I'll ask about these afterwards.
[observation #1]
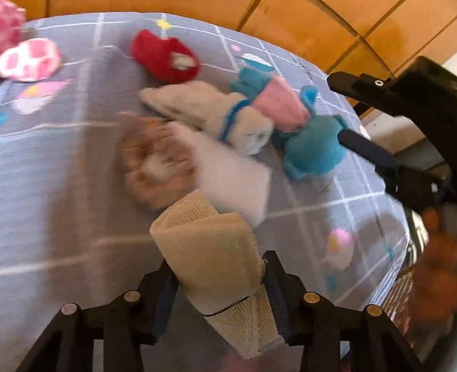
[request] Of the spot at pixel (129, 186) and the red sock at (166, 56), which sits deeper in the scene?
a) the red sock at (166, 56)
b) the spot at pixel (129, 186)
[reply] a
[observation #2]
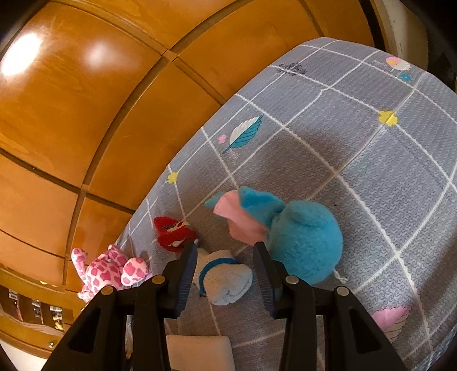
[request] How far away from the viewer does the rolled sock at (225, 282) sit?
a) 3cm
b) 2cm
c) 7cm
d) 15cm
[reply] d
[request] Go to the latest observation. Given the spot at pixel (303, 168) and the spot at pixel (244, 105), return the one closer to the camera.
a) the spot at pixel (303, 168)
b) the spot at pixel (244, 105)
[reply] a
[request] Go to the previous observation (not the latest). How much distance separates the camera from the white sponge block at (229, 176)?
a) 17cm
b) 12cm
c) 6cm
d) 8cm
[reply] a
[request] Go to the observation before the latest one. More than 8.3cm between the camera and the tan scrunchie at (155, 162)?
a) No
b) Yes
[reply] b
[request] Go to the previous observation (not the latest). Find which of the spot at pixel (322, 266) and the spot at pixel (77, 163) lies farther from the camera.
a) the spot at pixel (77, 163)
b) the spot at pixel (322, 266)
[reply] b
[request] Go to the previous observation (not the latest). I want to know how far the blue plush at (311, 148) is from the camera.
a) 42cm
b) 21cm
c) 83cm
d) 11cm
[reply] b
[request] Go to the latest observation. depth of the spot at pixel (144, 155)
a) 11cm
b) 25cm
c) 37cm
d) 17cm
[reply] c
